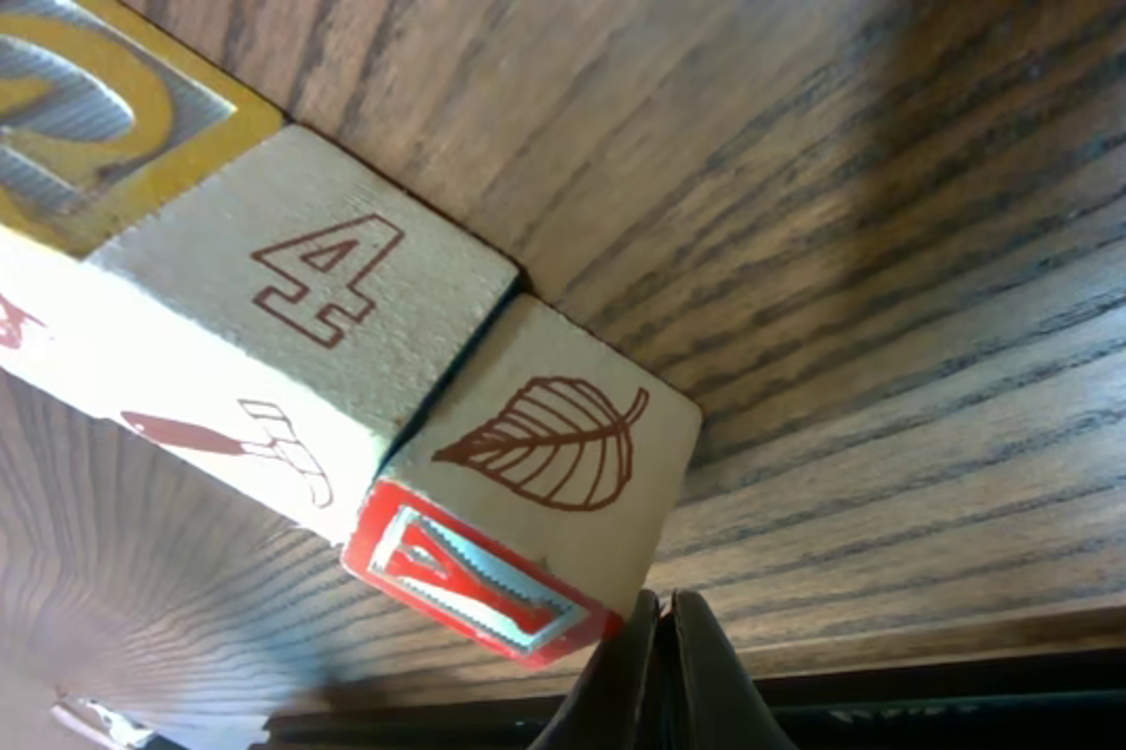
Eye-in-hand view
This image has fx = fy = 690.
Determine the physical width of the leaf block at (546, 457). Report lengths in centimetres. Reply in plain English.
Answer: The physical width of the leaf block at (546, 457) comes out to 2.8 centimeters.
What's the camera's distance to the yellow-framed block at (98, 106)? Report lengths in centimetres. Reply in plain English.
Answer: The yellow-framed block at (98, 106) is at a depth of 6.6 centimeters.
